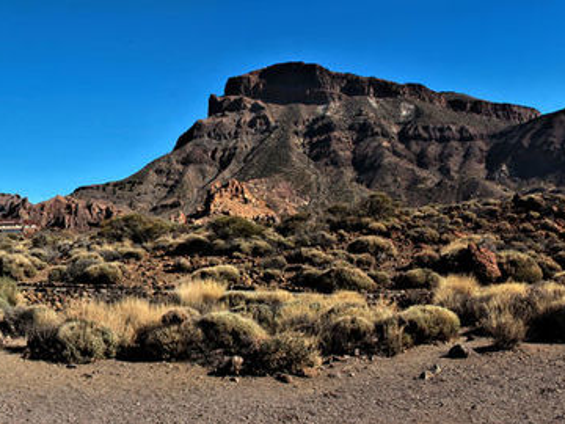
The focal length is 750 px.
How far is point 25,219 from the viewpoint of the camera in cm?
6885

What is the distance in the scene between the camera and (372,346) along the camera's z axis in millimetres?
9054

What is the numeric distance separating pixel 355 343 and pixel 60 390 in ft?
12.0

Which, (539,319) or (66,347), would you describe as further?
(539,319)

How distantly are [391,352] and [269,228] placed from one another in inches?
897

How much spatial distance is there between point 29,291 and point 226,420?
10.8m

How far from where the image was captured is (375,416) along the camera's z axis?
20.8 ft

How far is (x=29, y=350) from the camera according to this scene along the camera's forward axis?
8509 millimetres

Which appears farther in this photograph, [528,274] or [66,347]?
[528,274]

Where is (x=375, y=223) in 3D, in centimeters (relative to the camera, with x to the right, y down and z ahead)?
(291, 41, 2697)

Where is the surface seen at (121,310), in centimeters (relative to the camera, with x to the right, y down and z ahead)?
(-230, 139, 1041)

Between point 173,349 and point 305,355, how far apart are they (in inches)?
59.9

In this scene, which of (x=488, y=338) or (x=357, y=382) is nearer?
(x=357, y=382)

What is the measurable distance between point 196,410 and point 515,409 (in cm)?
259

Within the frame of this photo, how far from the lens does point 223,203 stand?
69336mm

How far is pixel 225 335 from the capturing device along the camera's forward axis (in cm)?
846

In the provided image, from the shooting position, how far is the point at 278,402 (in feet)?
21.7

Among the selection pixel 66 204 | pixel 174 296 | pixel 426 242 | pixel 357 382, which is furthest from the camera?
pixel 66 204

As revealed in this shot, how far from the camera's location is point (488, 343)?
992 cm

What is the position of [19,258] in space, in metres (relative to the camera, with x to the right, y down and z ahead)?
(-7.42, 1.31, 20.15)

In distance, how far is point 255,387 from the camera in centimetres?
719

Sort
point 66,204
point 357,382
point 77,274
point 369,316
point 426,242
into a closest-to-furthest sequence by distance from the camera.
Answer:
point 357,382 < point 369,316 < point 77,274 < point 426,242 < point 66,204

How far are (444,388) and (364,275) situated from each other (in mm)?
10181
